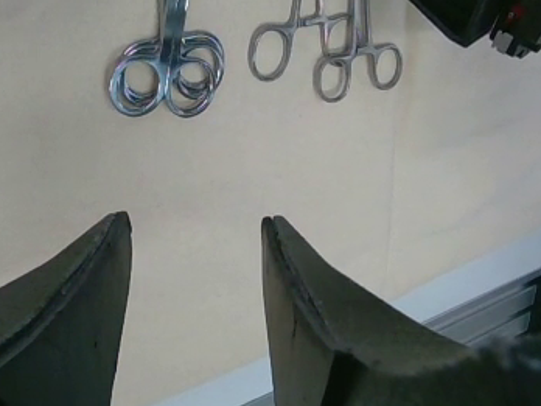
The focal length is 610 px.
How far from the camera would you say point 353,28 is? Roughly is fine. about 33 centimetres
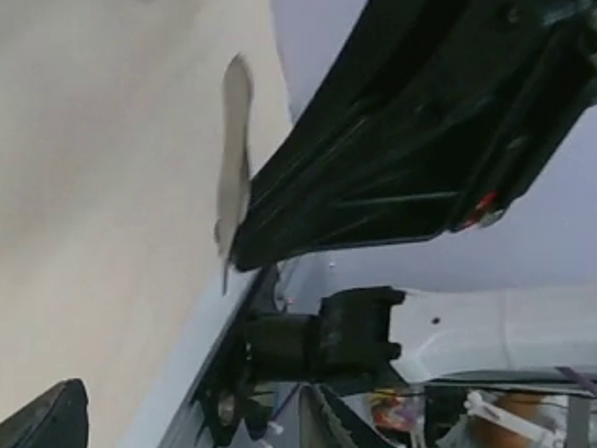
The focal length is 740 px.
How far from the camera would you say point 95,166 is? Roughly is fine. about 45 centimetres
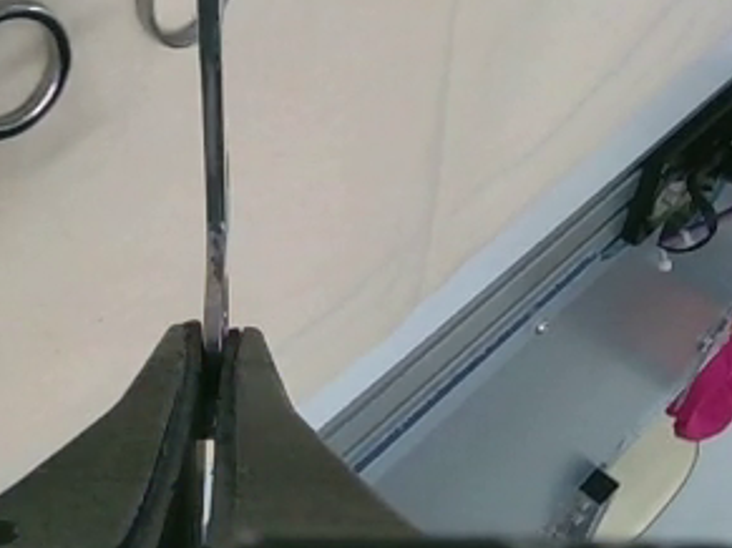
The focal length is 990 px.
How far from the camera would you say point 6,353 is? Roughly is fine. about 22 centimetres
